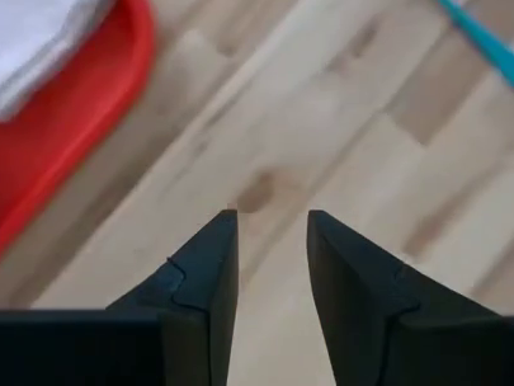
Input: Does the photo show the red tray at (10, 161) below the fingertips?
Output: No.
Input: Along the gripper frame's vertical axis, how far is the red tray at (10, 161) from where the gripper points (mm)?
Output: Move 39 mm down.
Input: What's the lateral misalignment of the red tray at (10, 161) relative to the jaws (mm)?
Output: My estimate is 165 mm left.
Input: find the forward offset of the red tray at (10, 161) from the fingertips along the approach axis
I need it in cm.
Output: 16.0 cm in the pointing direction.
